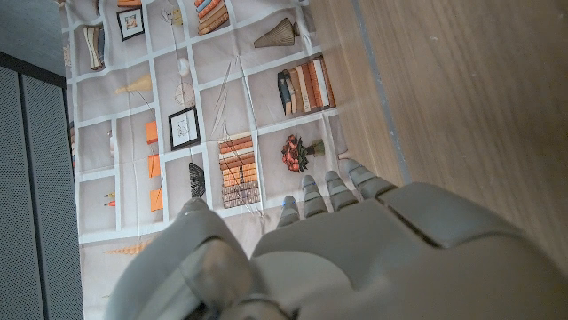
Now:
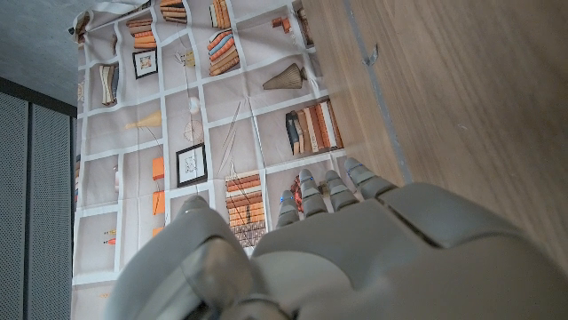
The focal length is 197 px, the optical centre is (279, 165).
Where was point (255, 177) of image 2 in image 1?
[247, 138]
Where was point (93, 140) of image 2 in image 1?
[85, 106]
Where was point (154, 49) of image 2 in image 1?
[139, 7]
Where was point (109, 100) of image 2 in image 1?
[97, 64]
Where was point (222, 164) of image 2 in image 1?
[214, 127]
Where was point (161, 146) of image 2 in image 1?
[152, 110]
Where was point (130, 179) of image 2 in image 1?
[125, 143]
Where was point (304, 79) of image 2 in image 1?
[297, 35]
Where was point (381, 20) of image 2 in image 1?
out of view
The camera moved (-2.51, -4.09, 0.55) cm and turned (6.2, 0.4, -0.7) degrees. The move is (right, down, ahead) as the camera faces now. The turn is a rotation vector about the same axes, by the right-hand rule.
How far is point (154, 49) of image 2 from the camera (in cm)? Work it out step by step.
Match in image 1: (139, 7)
Lens distortion: small, but non-square pixels can throw off triangulation
Depth ≈ 73.6 cm
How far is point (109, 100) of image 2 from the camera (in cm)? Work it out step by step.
Match in image 1: (97, 64)
Lens distortion: small, but non-square pixels can throw off triangulation
Depth ≈ 71.6 cm
